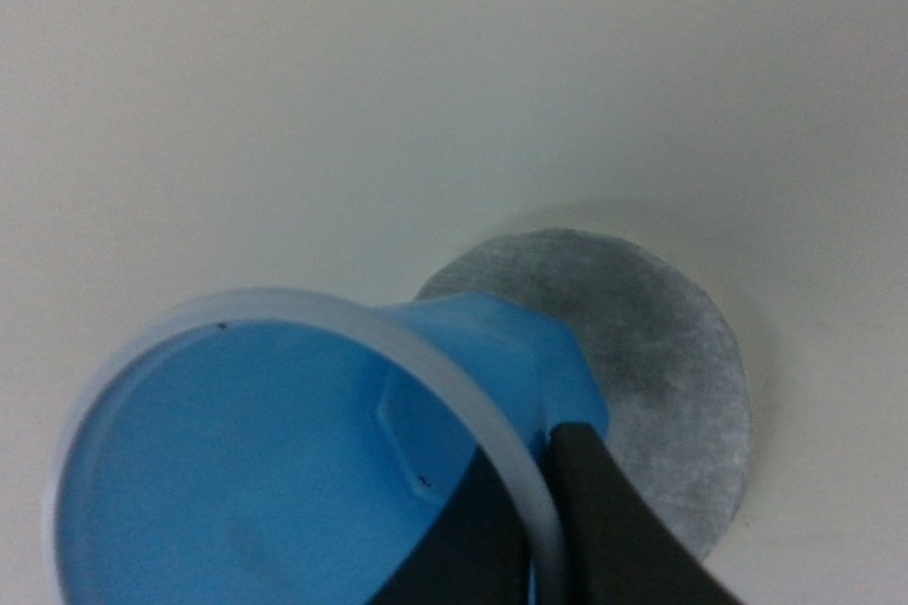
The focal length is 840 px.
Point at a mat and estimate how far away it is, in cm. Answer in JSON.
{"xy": [659, 345], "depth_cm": 19.1}
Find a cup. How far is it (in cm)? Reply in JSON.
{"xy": [268, 457], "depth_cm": 14.9}
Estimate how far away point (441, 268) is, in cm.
21.0
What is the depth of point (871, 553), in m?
0.18
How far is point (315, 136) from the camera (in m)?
0.23
